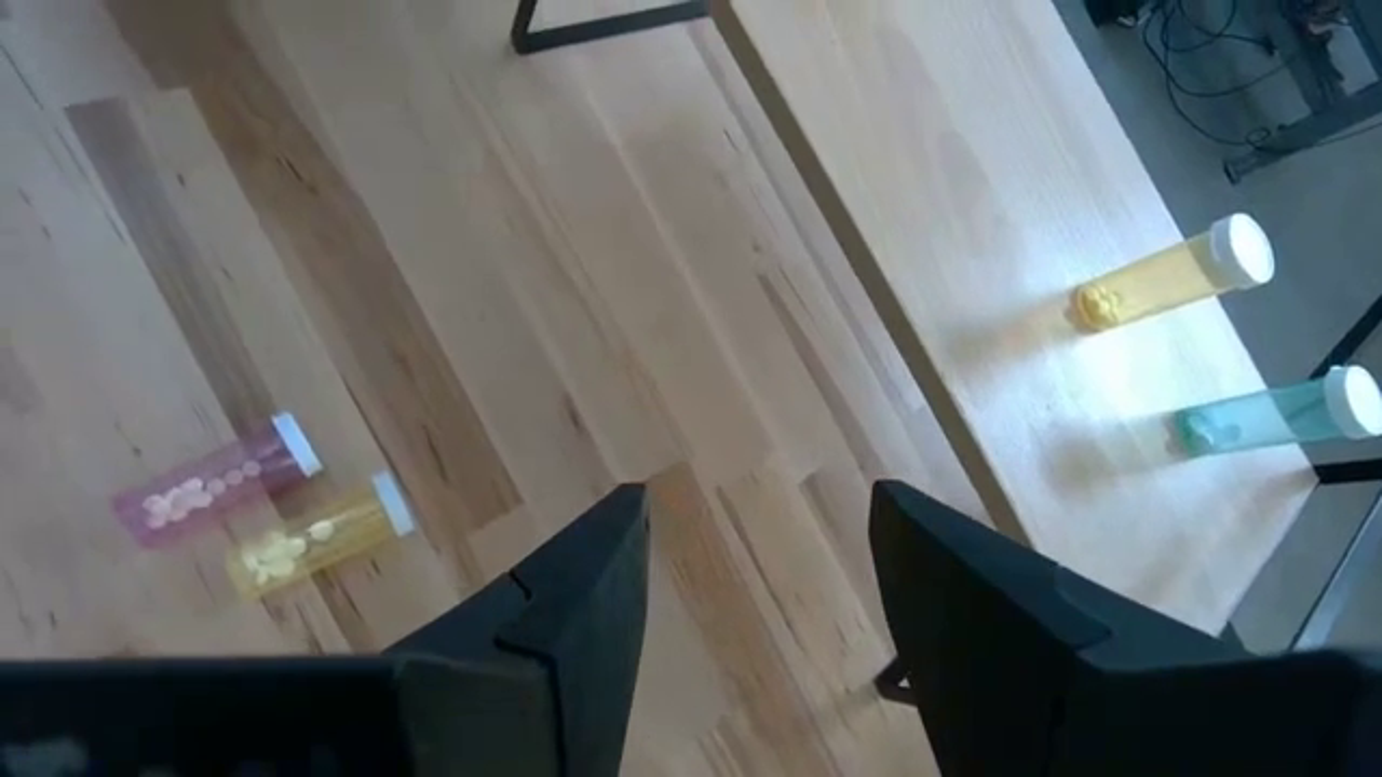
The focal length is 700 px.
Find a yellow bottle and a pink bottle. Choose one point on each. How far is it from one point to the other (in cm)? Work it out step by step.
Yellow bottle: pixel (1221, 262), depth ≈ 24.4 cm
Pink bottle: pixel (266, 462), depth ≈ 27.4 cm
Gap across the image ≈ 36.2 cm
Depth gap = 27.4 − 24.4 = 3.0 cm
Total distance = √(gap across the image² + depth gap²) = √(36.2² + 3.0²) = 36.3 cm
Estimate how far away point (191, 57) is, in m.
0.302
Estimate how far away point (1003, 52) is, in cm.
31.4
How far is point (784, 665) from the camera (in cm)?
35.6
